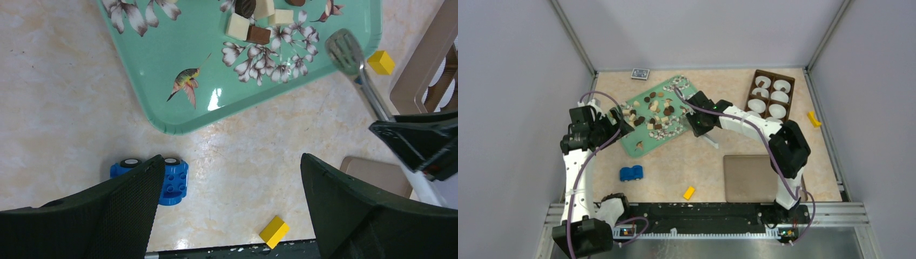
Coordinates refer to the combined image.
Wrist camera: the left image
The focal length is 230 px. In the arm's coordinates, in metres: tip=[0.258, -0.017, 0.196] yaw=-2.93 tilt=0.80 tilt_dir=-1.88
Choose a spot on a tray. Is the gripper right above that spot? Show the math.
Tray: at (178, 64)
Going straight down, the gripper lands at: (170, 120)
Offset right in the picture ≈ 0.013 m
Offset up in the picture ≈ 0.071 m
Picture right, in the arm's axes = (cos(yaw), sin(yaw)) = (cos(-2.93), sin(-2.93)) = (-0.978, -0.210)
Picture up, in the arm's axes = (-sin(yaw), cos(yaw)) = (0.210, -0.978)
Move = offset right × picture right + offset up × picture up = 0.013 × (-0.978, -0.210) + 0.071 × (0.210, -0.978) = (0.002, -0.072) m
New position = tip + move = (0.258, -0.017) + (0.002, -0.072) = (0.260, -0.089) m
Distance to move = √(0.002² + (-0.072)²) = 0.072 m
Lined up (within 0.02 m)? 0.072 ≥ 0.02, so no
